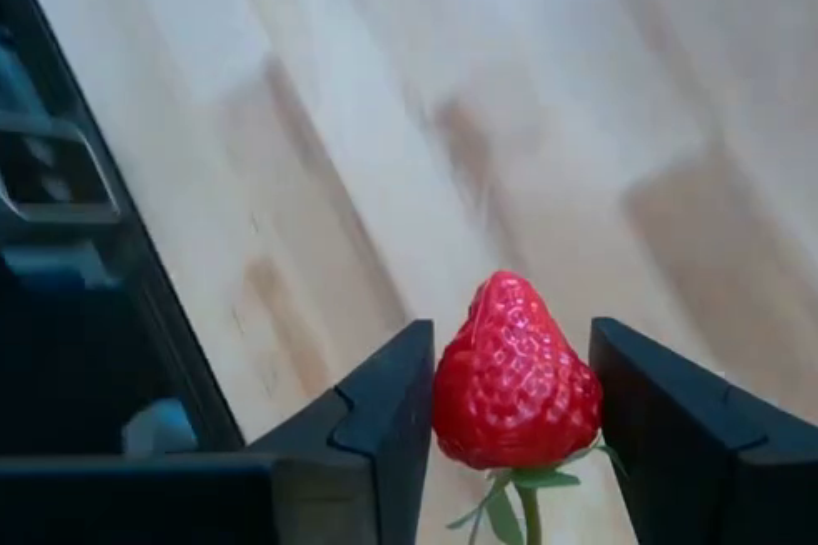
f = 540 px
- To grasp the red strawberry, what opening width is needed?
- 1.0 inches.
